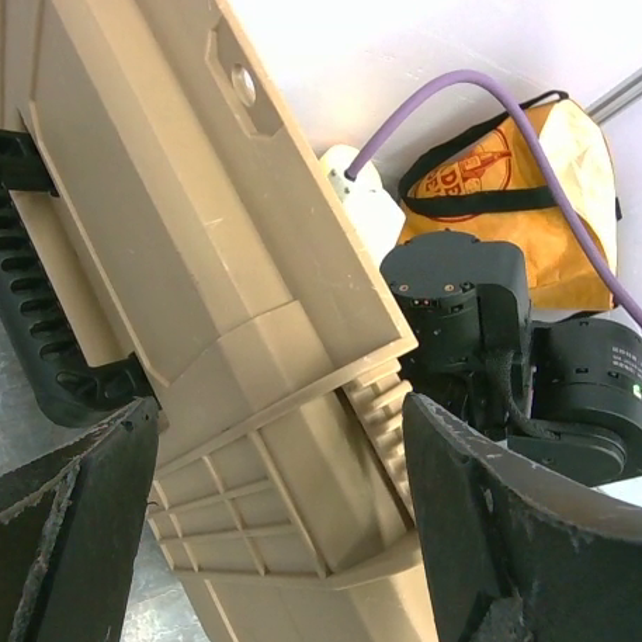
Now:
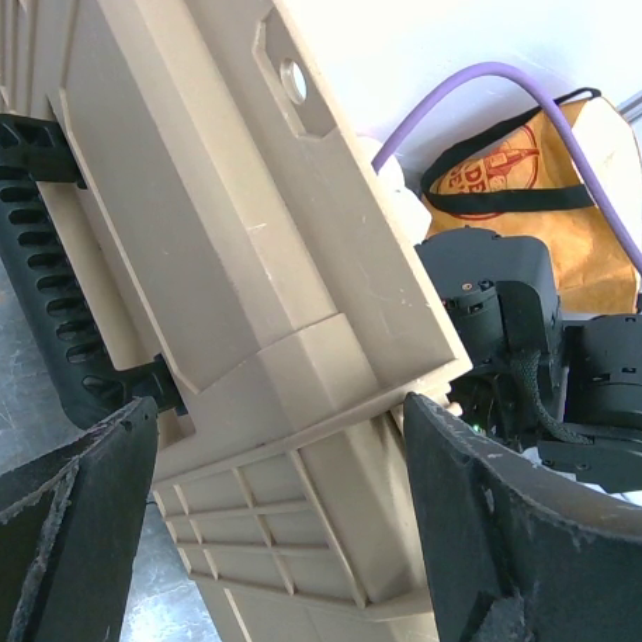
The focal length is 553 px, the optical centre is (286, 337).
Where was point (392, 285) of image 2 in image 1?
[341, 271]
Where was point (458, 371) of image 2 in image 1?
[404, 349]
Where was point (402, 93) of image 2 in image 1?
[376, 101]
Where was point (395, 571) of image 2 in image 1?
[352, 540]
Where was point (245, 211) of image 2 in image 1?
[202, 207]
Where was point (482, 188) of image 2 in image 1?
[458, 191]
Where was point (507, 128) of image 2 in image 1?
[480, 132]
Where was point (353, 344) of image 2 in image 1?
[307, 329]
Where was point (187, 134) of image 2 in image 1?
[146, 137]
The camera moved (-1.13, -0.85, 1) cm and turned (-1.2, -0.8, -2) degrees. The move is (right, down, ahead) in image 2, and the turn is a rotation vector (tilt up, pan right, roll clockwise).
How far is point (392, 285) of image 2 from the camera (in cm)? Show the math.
In image 1: (341, 271)
Lens distortion: small
Without the rotation = (341, 271) rotated by (1.2, 0.8, 2) degrees = (351, 261)
Shift in x = 351 - 392 = -41 px
Pixels from centre = 351 - 286 = 65 px
Depth = (focal length * move right - pixels from centre * move ahead) / shift = (553 * (-1.13) - 65 * 1) / (-41) = (-624.89 - 65) / (-41) = -689.89 / (-41) = 16.8 cm
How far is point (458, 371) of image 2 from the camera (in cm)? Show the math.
In image 1: (404, 349)
Lens distortion: small
Without the rotation = (404, 349) rotated by (1.2, 0.8, 2) degrees = (412, 342)
Shift in x = 412 - 458 = -46 px
Pixels from centre = 412 - 286 = 126 px
Depth = (focal length * move right - pixels from centre * move ahead) / shift = (553 * (-1.13) - 126 * 1) / (-46) = (-624.89 - 126) / (-46) = -750.89 / (-46) = 16.3 cm
